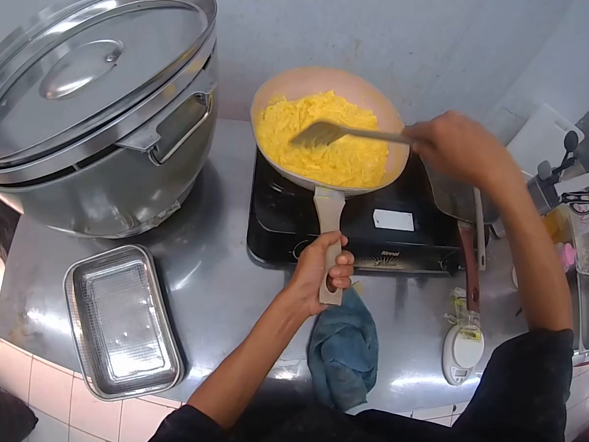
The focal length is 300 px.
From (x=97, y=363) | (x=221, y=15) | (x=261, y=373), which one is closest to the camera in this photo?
(x=261, y=373)

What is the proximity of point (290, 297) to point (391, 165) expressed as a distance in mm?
364

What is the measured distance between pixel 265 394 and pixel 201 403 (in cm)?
23.6

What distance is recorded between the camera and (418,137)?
33.2 cm

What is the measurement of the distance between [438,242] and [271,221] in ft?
1.23

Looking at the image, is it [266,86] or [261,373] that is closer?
[261,373]

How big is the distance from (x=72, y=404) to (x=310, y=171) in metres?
1.62

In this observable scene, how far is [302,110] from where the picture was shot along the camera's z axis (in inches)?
22.83

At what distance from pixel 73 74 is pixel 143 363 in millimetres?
556

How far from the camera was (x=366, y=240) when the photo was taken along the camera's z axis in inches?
23.86

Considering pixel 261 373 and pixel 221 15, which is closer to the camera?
pixel 261 373

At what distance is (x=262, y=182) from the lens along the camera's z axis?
1.968ft

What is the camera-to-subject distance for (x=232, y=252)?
1112 millimetres

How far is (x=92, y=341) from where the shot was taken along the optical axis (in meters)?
0.49

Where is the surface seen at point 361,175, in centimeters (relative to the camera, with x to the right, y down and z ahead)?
(12.5, -8.2, 54.6)

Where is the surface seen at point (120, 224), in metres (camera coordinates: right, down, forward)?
(-0.343, 0.008, 0.530)

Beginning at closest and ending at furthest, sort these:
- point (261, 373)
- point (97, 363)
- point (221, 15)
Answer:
1. point (261, 373)
2. point (97, 363)
3. point (221, 15)

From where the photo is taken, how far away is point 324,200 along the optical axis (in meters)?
0.48

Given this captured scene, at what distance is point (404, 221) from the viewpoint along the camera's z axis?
61.7cm

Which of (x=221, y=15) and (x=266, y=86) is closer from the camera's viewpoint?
(x=266, y=86)

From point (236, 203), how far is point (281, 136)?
1.592 feet

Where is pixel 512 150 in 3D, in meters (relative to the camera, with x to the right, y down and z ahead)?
(0.704, -0.217, 0.759)

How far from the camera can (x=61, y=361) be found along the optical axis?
49.1cm
